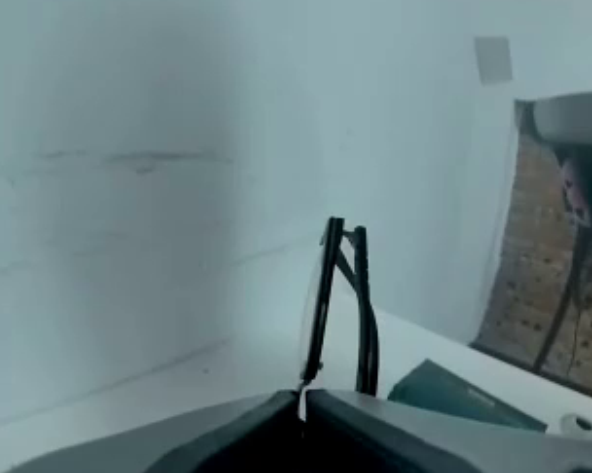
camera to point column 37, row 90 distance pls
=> ~8.7 inches
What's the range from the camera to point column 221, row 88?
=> ~14.4 inches
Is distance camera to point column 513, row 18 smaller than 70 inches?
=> Yes
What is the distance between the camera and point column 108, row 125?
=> ~11.1 inches
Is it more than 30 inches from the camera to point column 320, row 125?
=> No
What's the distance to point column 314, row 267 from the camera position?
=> ~23.3 inches
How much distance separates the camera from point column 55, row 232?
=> ~10.6 inches
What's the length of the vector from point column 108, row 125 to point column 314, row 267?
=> ~17.2 inches
